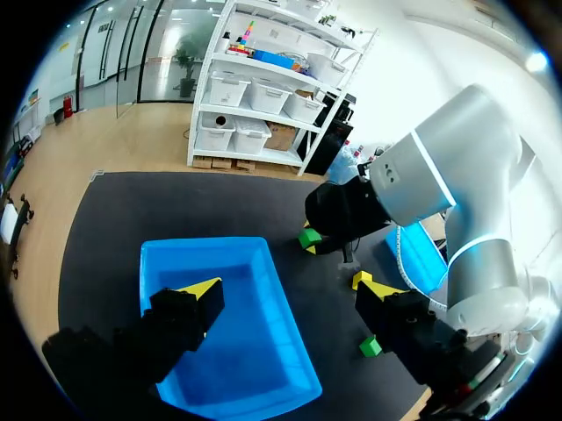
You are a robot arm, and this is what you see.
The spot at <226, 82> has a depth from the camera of 0.996 m.
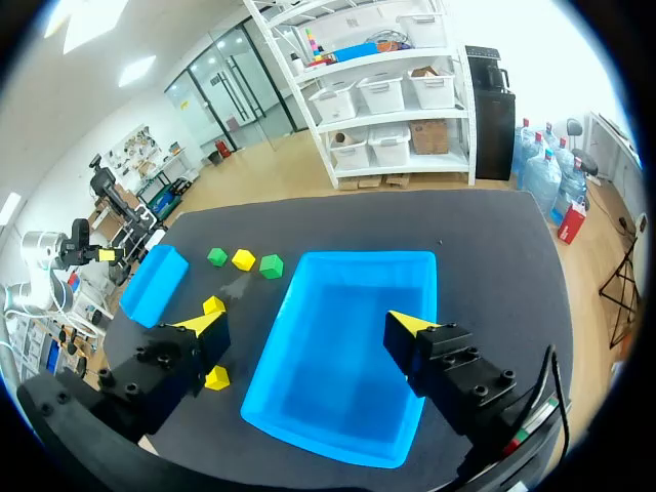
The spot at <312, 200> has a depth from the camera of 0.503 m.
